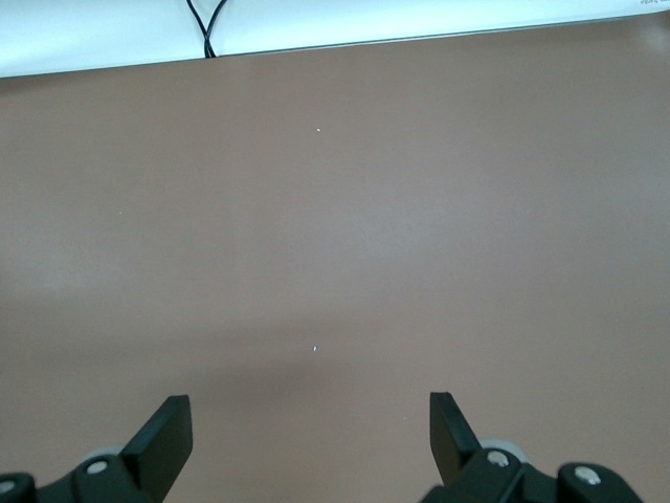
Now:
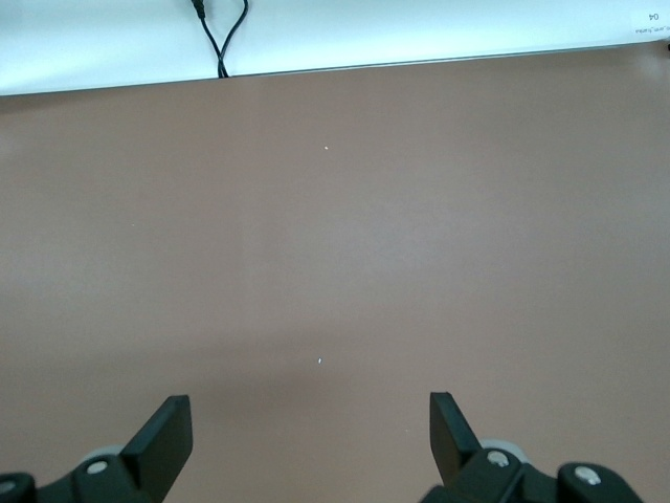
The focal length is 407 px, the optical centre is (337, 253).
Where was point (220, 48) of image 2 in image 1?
[206, 26]
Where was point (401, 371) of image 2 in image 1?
[398, 358]
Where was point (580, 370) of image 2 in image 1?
[581, 355]
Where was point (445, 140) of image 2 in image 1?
[441, 120]
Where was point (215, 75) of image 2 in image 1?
[201, 55]
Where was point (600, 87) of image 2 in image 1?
[603, 62]
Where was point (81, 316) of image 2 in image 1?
[69, 307]
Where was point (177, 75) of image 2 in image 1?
[162, 56]
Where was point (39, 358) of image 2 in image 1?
[28, 351]
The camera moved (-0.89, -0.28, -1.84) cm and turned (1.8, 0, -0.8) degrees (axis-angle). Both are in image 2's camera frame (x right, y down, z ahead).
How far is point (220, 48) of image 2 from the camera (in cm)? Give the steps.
Same point in image 1: (206, 26)
Lens distortion: small
Corrected for the turn = (206, 26) rotated by (-1.8, 0, 0.8) degrees = (211, 41)
Parallax in x = 211 - 220 = -9 px, too small to triangulate
Depth by eye ≈ 67.8 cm
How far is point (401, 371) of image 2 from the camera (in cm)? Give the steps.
Same point in image 1: (398, 358)
Lens distortion: small
Corrected for the turn = (398, 358) rotated by (-1.8, 0, 0.8) degrees = (397, 373)
Parallax in x = 397 - 401 = -4 px, too small to triangulate
Depth by eye ≈ 64.3 cm
